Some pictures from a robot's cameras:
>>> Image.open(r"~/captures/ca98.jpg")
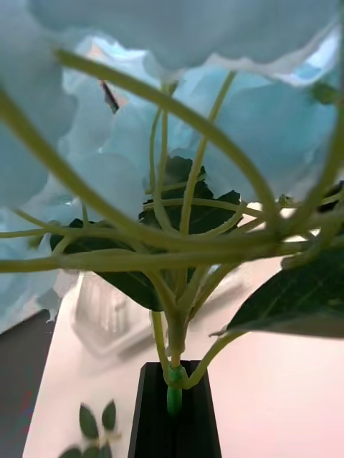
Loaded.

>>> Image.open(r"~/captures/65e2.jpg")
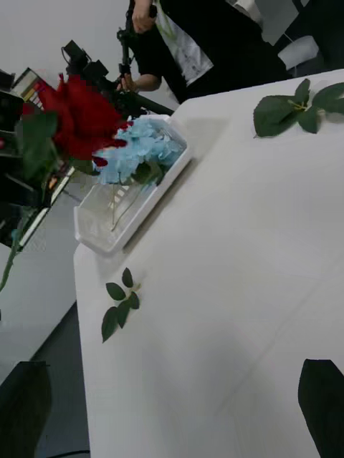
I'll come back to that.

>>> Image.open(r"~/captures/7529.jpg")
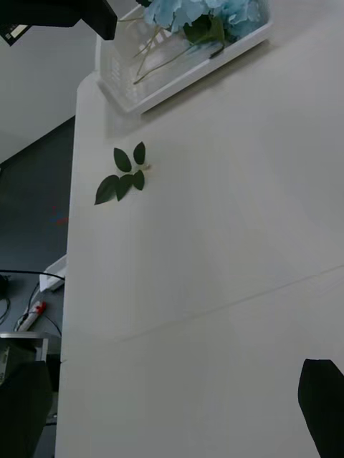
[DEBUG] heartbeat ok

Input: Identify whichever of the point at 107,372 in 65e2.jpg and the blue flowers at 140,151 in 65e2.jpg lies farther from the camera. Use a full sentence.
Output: From the camera's viewpoint, the farther of the point at 107,372 in 65e2.jpg and the blue flowers at 140,151 in 65e2.jpg is the blue flowers at 140,151 in 65e2.jpg.
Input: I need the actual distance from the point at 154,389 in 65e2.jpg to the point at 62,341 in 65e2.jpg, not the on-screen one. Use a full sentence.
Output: The distance from the point at 154,389 in 65e2.jpg to the point at 62,341 in 65e2.jpg is 2684 mm.
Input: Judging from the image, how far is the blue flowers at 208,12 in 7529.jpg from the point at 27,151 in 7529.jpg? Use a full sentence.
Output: As the crow flies, the blue flowers at 208,12 in 7529.jpg to the point at 27,151 in 7529.jpg is 2912 mm.
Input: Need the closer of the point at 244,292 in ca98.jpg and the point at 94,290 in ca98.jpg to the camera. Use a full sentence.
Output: In the comparison between the point at 244,292 in ca98.jpg and the point at 94,290 in ca98.jpg, the closer to the camera is the point at 244,292 in ca98.jpg.
